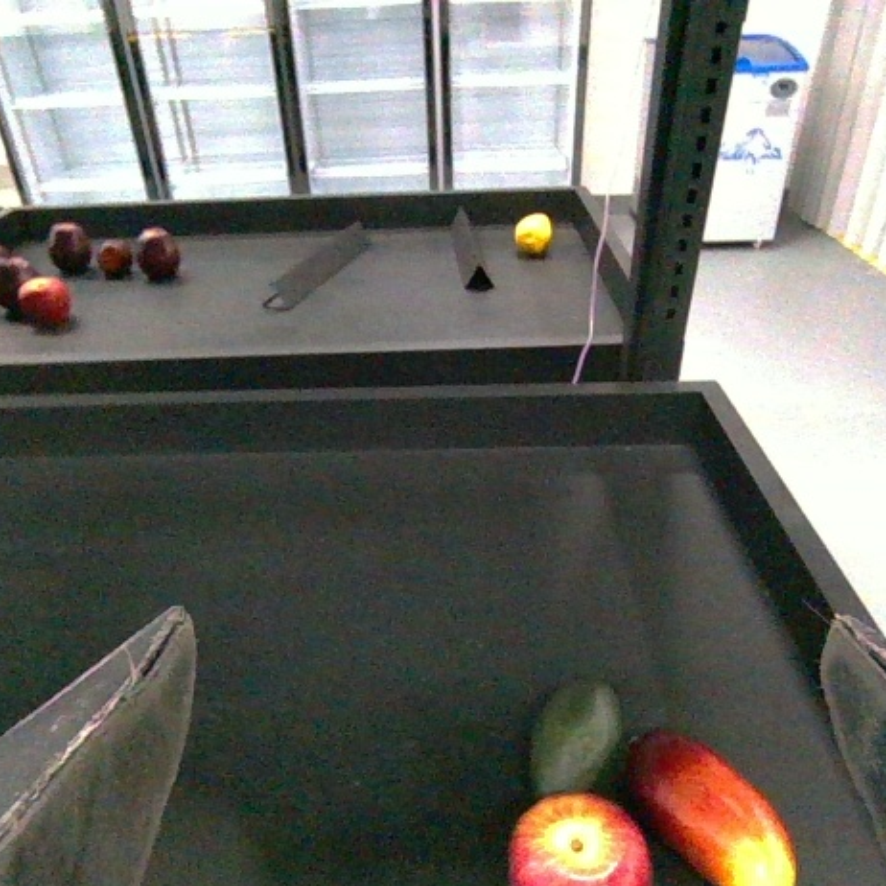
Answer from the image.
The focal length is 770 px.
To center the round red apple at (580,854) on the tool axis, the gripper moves 0.066 meters to the right and 0.323 meters down.
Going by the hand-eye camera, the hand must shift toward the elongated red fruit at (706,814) down.
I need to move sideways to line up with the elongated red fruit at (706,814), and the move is 0.147 meters to the right.
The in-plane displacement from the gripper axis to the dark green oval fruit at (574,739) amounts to 0.076 meters to the right and 0.336 meters down.
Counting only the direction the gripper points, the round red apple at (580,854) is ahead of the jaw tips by 0.180 meters.
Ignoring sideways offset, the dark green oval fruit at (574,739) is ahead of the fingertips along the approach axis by 0.271 meters.
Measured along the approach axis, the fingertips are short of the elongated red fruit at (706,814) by 0.213 meters.
